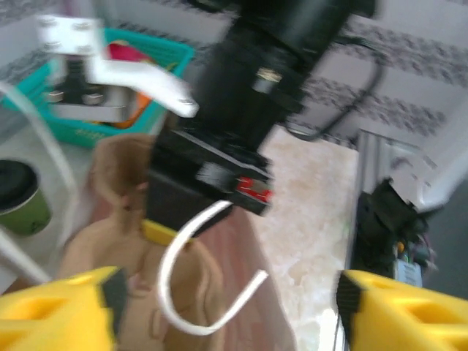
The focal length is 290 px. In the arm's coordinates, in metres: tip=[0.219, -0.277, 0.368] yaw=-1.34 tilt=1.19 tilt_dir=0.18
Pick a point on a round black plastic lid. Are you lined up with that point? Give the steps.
Round black plastic lid: at (18, 178)
Where the gripper would land if it went straight down: (212, 348)
Error right in the picture ≈ -0.265 m
Error up in the picture ≈ 0.220 m
Picture right, in the arm's axes = (cos(yaw), sin(yaw)) = (cos(-1.34), sin(-1.34)) = (0.229, -0.973)
Picture up, in the arm's axes = (-sin(yaw), cos(yaw)) = (0.973, 0.229)
Move = error right × picture right + error up × picture up = -0.265 × (0.229, -0.973) + 0.220 × (0.973, 0.229) = (0.153, 0.308) m
Goal = tip + move = (0.219, -0.277) + (0.153, 0.308) = (0.372, 0.031) m
Distance to move = √(0.153² + 0.308²) = 0.344 m
Lined up (within 0.02 m)? 0.344 ≥ 0.02, so no
